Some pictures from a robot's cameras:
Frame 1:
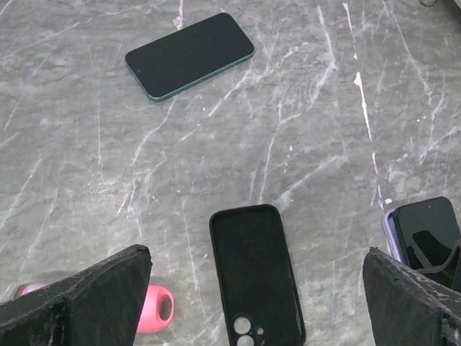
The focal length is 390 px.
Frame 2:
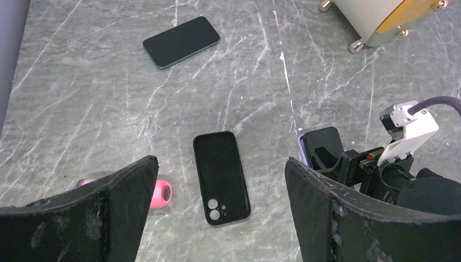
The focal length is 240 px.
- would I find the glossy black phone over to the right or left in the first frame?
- Right
